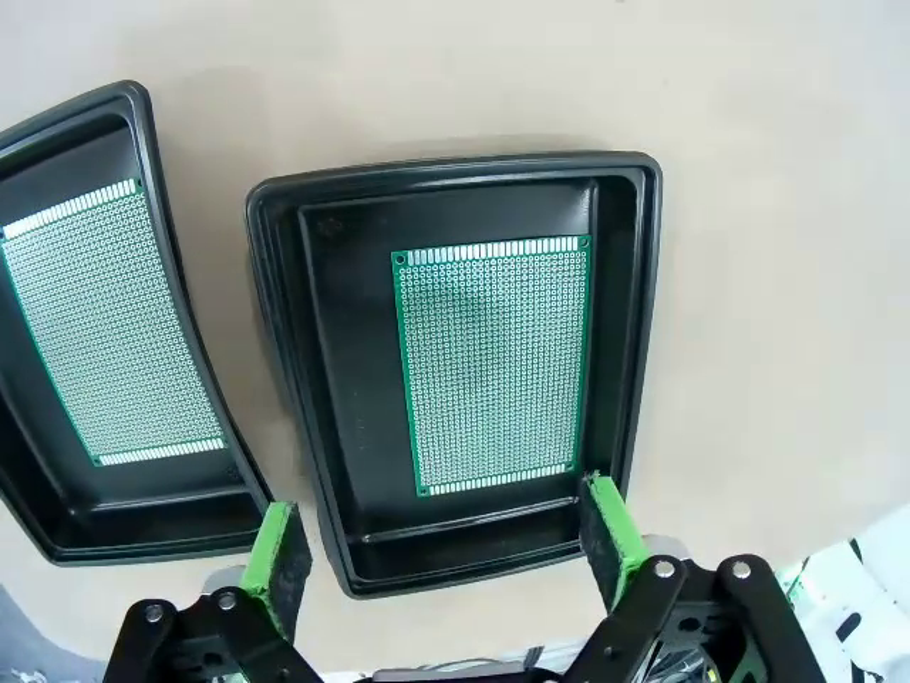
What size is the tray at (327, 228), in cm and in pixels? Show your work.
Actual span ≈ 13.6 cm
Edge pixels: (286, 390), (645, 352)
Span in the image = √((645 − 286)² + (390 − 352)²) = 361 px
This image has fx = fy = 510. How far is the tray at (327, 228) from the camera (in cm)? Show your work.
Distance = focal length × actual span ÷ span in the image = 510 × 13.6 ÷ 361 = 19.2 cm
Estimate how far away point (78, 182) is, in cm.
14.5
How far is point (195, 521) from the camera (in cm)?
20.5
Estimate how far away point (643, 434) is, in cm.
25.1
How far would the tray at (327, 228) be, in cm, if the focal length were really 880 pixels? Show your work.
Distance = focal length × actual span ÷ span in the image = 880 × 13.6 ÷ 361 = 33.2 cm
